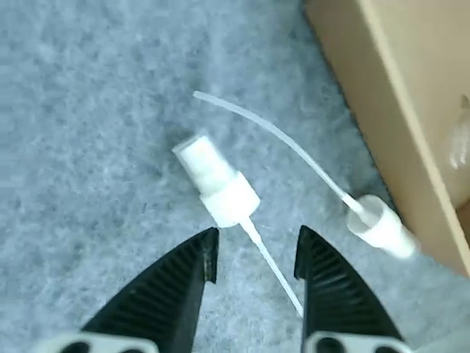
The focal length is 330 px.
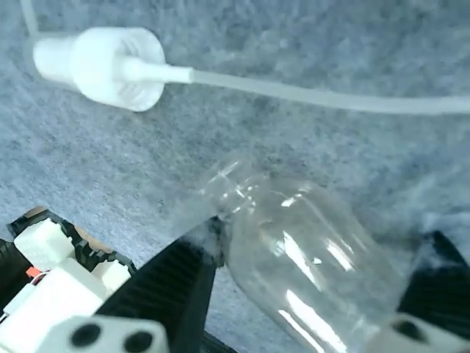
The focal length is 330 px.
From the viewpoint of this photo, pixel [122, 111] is 0.122 meters away.
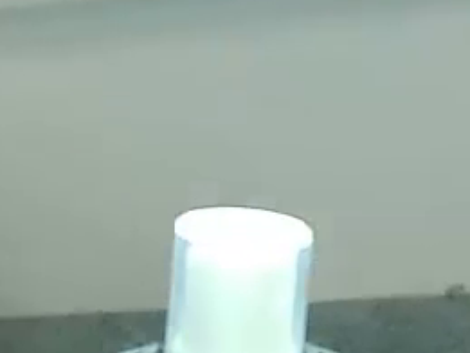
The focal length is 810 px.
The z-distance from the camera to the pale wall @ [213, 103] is 0.517 meters.
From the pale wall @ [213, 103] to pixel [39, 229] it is 0.171 meters.
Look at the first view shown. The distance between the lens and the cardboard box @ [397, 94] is 0.133 meters.
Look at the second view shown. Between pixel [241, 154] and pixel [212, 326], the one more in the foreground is pixel [241, 154].
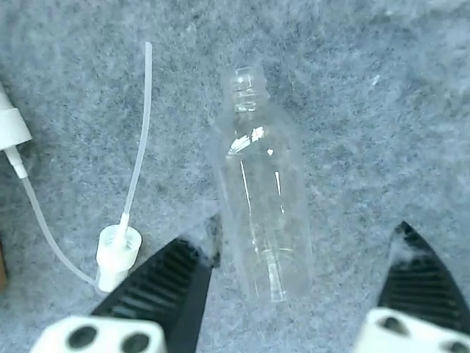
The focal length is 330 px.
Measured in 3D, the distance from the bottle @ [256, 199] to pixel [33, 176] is 0.125 meters.
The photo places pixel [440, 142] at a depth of 0.165 meters.
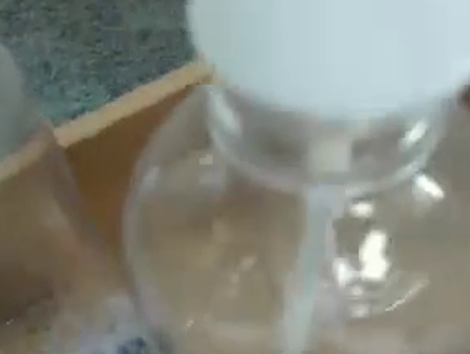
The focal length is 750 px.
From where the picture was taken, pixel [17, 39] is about 0.237 meters away.
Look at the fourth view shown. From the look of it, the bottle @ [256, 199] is 0.185 meters from the camera.
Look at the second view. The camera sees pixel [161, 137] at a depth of 0.122 meters.
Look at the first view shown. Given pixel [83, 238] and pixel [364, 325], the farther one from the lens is pixel [83, 238].
